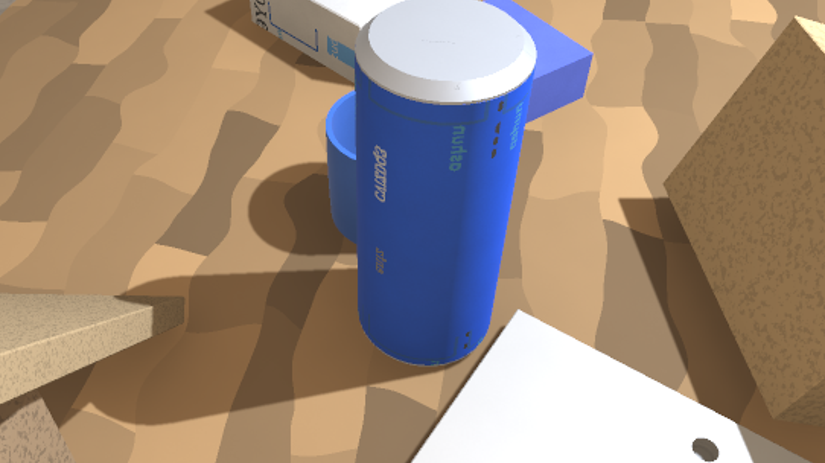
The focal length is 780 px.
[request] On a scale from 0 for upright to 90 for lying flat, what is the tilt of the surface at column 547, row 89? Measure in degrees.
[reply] 0°
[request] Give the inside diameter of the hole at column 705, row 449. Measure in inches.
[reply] 0.3 in
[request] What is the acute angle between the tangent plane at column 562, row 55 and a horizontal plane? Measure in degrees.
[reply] 1°
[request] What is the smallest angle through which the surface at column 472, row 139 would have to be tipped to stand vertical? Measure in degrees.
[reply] 0°
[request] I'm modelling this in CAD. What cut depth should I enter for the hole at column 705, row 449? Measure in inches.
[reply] 0.3 in
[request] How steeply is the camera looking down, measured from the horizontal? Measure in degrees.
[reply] 47°
